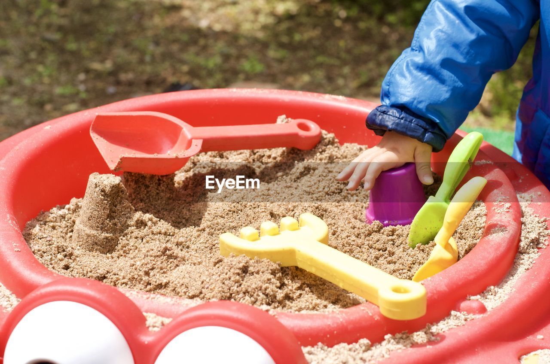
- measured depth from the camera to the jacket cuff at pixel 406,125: 94.6 cm
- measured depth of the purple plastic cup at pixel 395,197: 94.5 cm
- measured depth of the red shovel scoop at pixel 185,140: 100.5 cm
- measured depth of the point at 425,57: 96.5 cm
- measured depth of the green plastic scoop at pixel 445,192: 89.5 cm
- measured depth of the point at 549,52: 98.9 cm
